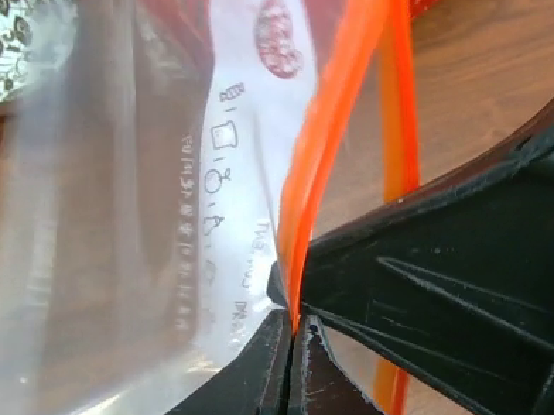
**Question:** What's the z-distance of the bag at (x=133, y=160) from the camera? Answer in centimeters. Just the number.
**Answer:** 37.4

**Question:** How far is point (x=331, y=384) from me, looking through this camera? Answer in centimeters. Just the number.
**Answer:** 9.2

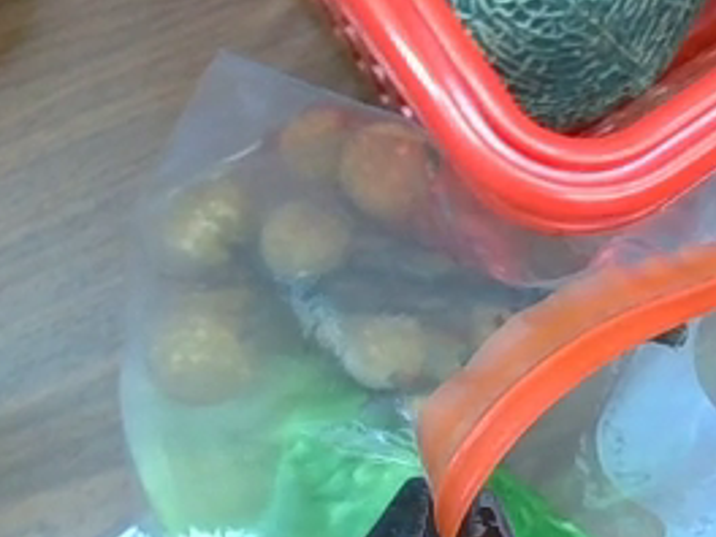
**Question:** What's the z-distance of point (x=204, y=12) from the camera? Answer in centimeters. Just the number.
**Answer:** 40.7

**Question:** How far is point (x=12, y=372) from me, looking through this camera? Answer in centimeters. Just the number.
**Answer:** 39.3

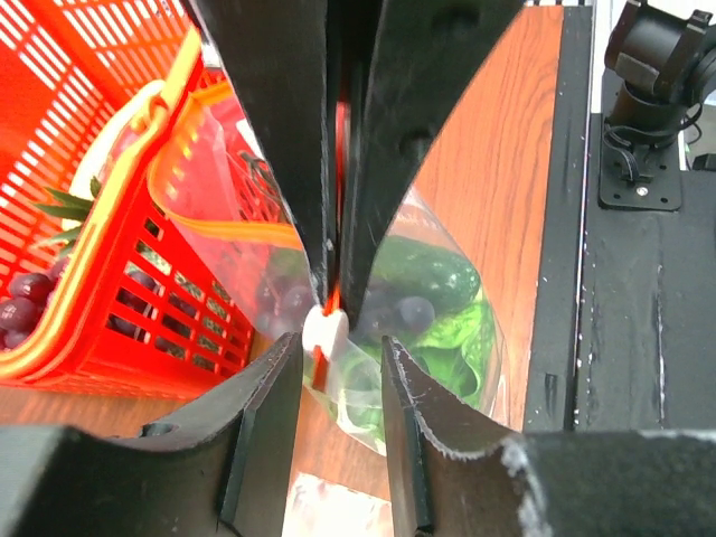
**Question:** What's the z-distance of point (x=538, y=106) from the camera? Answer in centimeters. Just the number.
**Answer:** 50.4

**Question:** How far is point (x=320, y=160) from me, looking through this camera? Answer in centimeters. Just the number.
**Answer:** 10.0

